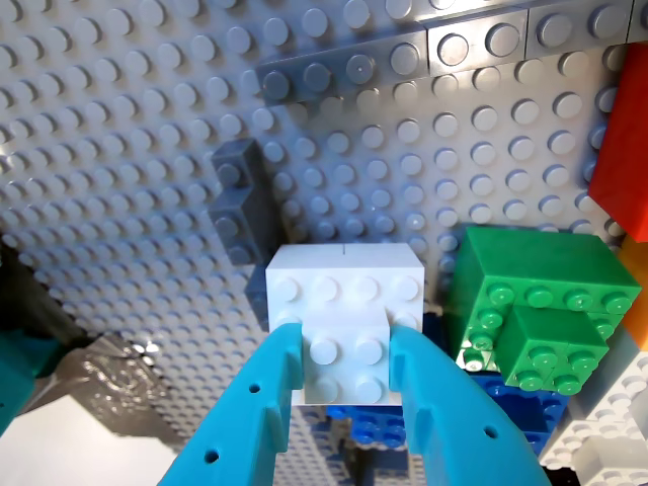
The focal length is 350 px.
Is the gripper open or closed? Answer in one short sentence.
The gripper is closed around a white brick.
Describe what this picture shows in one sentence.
Two blue gripper fingers reach in over a grey studded baseplate with white, green, blue, red and grey toy building bricks on it.
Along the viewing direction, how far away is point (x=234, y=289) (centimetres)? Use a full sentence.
The range from the camera to point (x=234, y=289) is 11.0 centimeters.
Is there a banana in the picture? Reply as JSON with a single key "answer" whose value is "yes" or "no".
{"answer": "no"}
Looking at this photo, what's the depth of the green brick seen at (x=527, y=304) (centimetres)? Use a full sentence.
The camera depth at the green brick seen at (x=527, y=304) is 7.3 centimeters.
